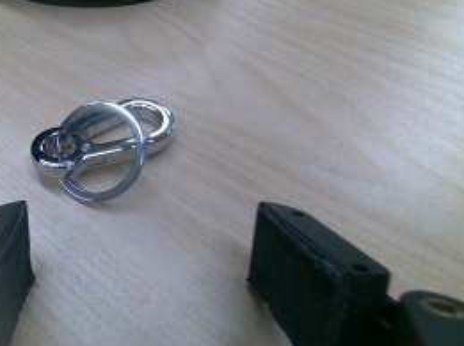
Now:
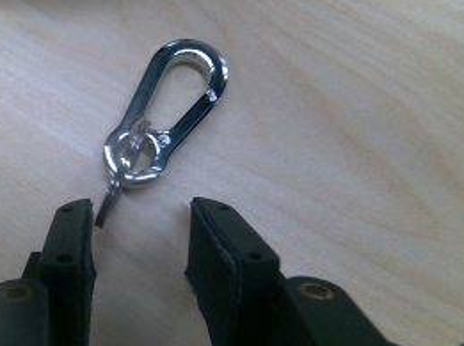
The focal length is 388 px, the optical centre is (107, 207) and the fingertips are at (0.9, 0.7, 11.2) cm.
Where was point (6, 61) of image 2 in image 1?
[36, 48]
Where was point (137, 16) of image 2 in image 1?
[136, 32]
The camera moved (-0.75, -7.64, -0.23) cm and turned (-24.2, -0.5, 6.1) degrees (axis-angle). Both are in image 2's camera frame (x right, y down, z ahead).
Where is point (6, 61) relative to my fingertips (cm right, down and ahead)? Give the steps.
Same point in image 1: (36, 48)
Lens distortion: small
Without the rotation = (36, 48) rotated by (24.2, 0.5, -6.1) degrees = (-16, -187)
Shift in y = -187 − 61 = -248 px
Pixels from centre = -187 − 207 = -394 px
Depth = (focal length × move down − pixels from centre × move ahead) ÷ shift = (388 × (-7.64) − (-394) × (-0.23)) ÷ (-248) = (-2964.32 − 90.62) ÷ (-248) = -3054.94 ÷ (-248) = 12.3 cm
Right of the camera = (x − centre x) × depth ÷ focal length = (6 − 107) × 12.3 ÷ 388 = -3.2 cm
Down from the camera = (y − centre y) × depth ÷ focal length = (61 − 207) × 12.3 ÷ 388 = -4.6 cm
Offset = (right, down, depth) − fingertips = (-3.2, -4.6, 12.3) − (0.9, 0.7, 11.2) = (-4.1, -5.3, 1.1) cm
If I closed now, would that point be between the fingertips? no
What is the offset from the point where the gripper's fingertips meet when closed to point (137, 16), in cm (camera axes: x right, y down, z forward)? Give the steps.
Same point in image 1: (136, 32)
Lens distortion: small
Without the rotation = (136, 32) rotated by (24.2, 0.5, -6.1) degrees = (114, -235)
Shift in y = -235 − 16 = -251 px
Pixels from centre = -235 − 207 = -442 px
Depth = (focal length × move down − pixels from centre × move ahead) ÷ shift = (388 × (-7.64) − (-442) × (-0.23)) ÷ (-251) = (-2964.32 − 101.66) ÷ (-251) = -3065.98 ÷ (-251) = 12.2 cm
Right of the camera = (x − centre x) × depth ÷ focal length = (137 − 107) × 12.2 ÷ 388 = 0.9 cm
Down from the camera = (y − centre y) × depth ÷ focal length = (16 − 207) × 12.2 ÷ 388 = -6.0 cm
Offset = (right, down, depth) − fingertips = (0.9, -6.0, 12.2) − (0.9, 0.7, 11.2) = (0.0, -6.7, 1.0) cm
If I closed now, would that point be between the fingertips? no
